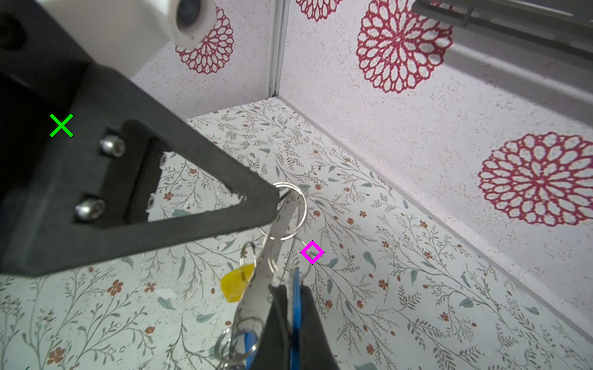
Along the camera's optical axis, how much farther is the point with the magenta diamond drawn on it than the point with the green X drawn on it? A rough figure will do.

About 324 mm.

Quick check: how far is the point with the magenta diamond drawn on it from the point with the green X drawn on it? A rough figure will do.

About 370 mm.

